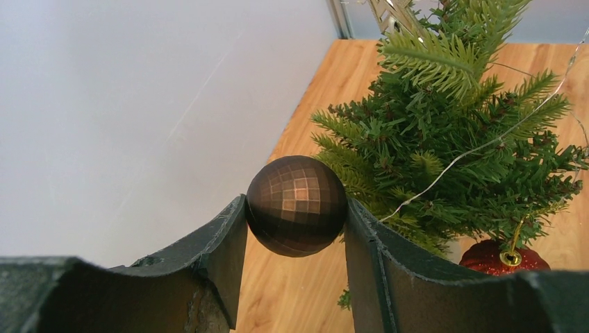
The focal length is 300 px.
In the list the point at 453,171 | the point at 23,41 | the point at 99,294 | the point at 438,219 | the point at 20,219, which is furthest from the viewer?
the point at 20,219

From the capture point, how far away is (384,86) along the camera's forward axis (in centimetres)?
17.7

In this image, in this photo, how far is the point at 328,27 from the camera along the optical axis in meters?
0.765

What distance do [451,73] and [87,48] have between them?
16.08 inches

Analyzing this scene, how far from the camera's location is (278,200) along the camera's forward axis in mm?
125

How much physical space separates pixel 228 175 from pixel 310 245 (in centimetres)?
48.6

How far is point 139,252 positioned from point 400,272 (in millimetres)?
502

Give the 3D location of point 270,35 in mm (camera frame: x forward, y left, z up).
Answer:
(600, 59, 268)

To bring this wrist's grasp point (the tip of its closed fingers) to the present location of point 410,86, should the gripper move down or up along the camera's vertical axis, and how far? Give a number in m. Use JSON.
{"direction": "up", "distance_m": 0.062}

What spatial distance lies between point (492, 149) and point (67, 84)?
1.403 ft

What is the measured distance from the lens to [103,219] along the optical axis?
414 millimetres

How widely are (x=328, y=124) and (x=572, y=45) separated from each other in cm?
64.7

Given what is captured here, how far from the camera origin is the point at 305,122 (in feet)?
2.279

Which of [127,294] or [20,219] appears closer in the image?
[127,294]

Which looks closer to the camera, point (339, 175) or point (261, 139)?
point (339, 175)

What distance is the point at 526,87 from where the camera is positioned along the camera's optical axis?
180mm

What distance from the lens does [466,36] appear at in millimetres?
129

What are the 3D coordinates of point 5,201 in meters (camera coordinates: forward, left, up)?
(0.325, 0.322, -0.035)

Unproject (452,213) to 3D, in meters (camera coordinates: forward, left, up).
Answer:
(0.182, -0.093, -0.027)

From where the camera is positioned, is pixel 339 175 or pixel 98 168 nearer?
pixel 339 175

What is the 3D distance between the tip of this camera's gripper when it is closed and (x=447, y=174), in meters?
0.091

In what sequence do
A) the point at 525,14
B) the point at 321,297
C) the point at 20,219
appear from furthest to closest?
the point at 525,14, the point at 321,297, the point at 20,219

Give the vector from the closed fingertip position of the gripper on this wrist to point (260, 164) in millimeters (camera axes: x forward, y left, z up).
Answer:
(516, 87, 28)

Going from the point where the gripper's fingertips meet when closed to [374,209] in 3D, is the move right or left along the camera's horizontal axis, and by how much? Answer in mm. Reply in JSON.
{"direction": "right", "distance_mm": 50}

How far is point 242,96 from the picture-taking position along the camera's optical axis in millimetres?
577

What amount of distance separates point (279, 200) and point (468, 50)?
0.099 m

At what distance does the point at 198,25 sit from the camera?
0.466m
